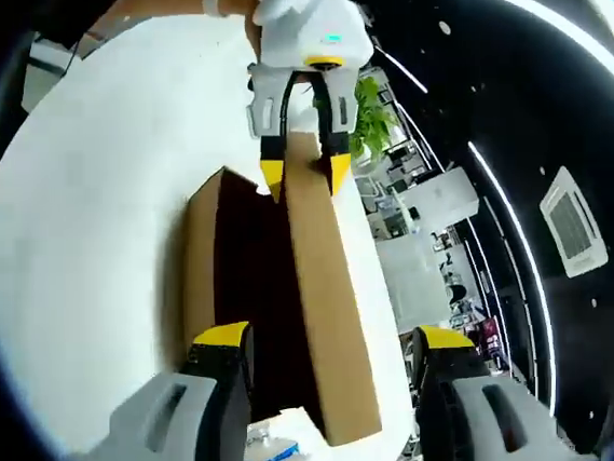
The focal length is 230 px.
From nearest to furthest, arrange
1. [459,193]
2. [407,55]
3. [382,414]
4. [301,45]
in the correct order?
[301,45] → [382,414] → [407,55] → [459,193]

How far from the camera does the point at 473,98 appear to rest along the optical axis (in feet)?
7.548

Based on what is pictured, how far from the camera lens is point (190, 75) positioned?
1.290 feet

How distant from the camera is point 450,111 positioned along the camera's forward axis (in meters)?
3.237

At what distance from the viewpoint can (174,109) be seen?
331 mm

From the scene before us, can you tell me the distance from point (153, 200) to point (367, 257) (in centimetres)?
76.1

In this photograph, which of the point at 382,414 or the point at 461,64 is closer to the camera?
the point at 382,414

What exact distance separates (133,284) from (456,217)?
5.672 meters

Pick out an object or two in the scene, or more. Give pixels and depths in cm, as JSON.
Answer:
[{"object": "lid", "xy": [324, 308], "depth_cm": 13.9}]

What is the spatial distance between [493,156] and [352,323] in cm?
400.4

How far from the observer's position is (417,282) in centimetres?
95.2

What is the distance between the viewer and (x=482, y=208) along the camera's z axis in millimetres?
3912

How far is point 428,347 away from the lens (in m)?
0.075

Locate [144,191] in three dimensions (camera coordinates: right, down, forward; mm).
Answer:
(-223, -50, 248)

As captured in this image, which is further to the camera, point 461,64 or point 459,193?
point 459,193

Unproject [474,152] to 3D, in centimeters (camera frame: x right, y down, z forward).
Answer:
(300.1, -140.9, 312.8)

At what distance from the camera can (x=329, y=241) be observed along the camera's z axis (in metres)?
0.169

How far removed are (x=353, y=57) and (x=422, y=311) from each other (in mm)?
1036
